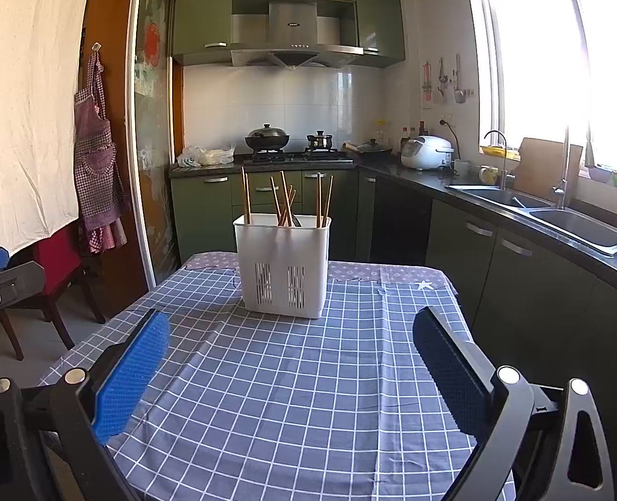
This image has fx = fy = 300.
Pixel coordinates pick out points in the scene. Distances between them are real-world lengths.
* **Euclidean distance pixel [440, 426] to pixel [298, 474]:** 0.16 m.
* **pixel [366, 32] / pixel [298, 139] distance:** 1.05 m.
* **pixel [298, 474]-pixel [38, 313] closer to camera:** Pixel [298, 474].
